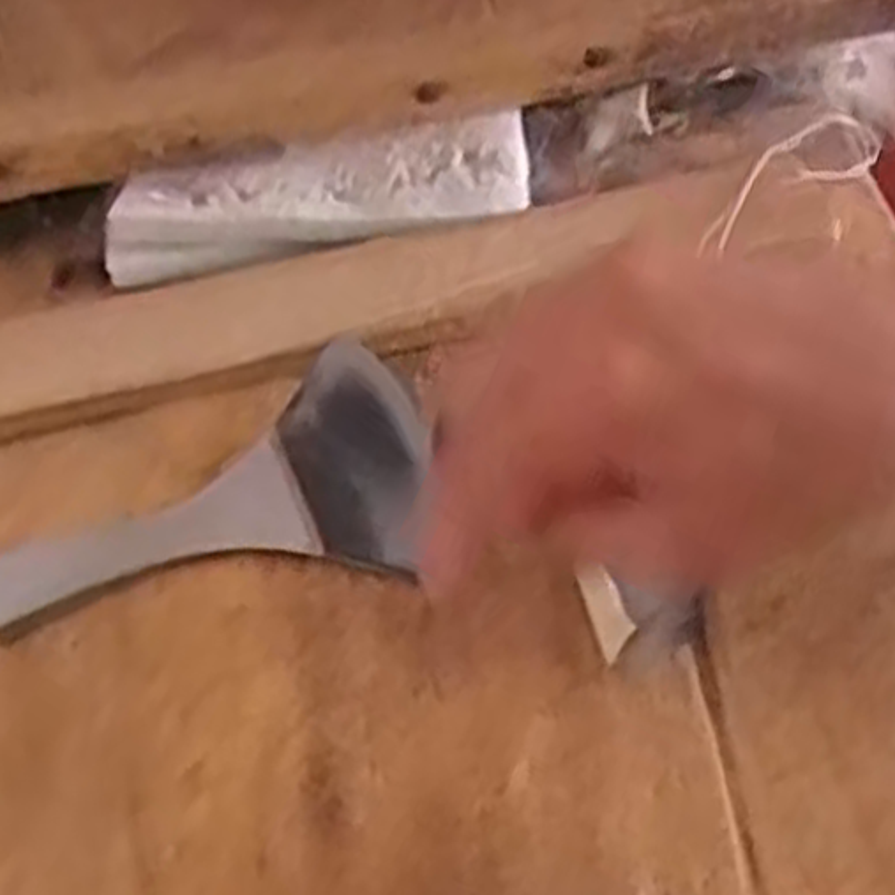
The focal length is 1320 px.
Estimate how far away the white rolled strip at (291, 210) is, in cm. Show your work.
Edges: (104, 237), (527, 152)
Actual size: about 15.6 cm
Size in the image = sqrt((527 - 104)^2 + (237 - 152)^2) = 431 px
Depth = focal length * actual size / size in the image = 1320 * 15.6 / 431 = 47.8 cm
